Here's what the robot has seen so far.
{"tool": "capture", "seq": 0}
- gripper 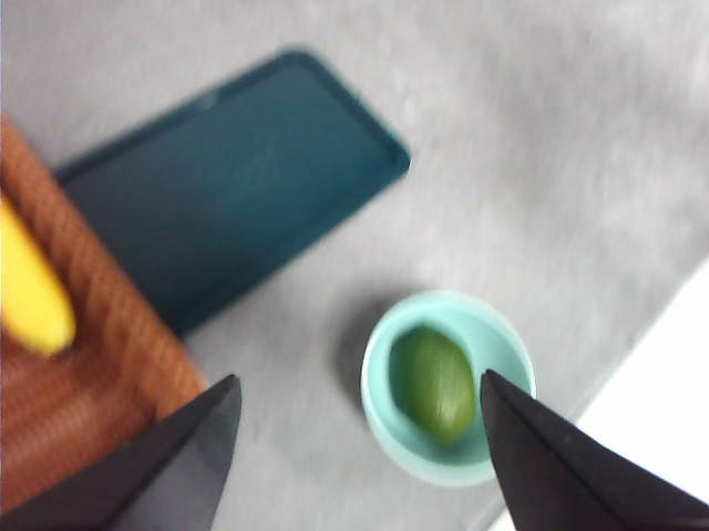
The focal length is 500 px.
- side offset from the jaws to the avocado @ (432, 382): right: 2 in
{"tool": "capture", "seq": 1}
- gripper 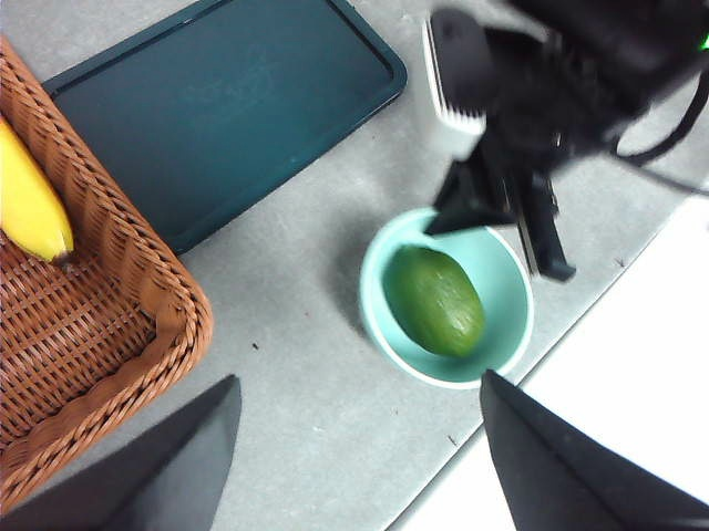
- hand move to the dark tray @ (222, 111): left: 4 in, then up: 2 in, then forward: 12 in
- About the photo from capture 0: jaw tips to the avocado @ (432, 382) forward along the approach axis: 8 in
